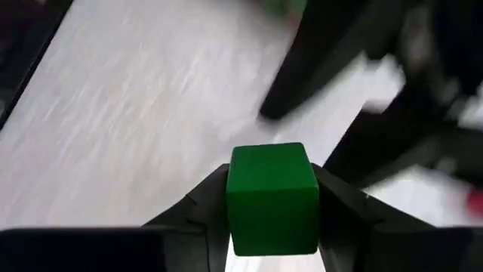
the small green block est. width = 1.2 in
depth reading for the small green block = 3.1 in
